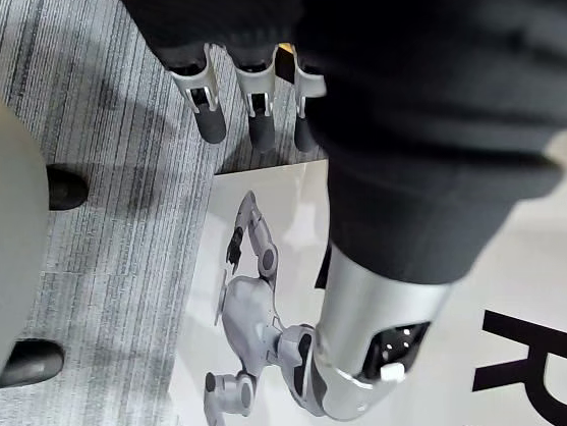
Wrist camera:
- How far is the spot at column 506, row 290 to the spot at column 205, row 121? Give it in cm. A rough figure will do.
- 19 centimeters
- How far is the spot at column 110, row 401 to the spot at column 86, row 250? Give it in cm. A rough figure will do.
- 31 centimeters
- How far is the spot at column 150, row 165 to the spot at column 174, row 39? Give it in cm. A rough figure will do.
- 60 centimeters
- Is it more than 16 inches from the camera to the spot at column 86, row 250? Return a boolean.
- true
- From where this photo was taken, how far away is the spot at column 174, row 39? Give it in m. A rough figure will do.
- 0.08 meters
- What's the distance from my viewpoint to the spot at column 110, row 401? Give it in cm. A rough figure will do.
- 63 centimeters
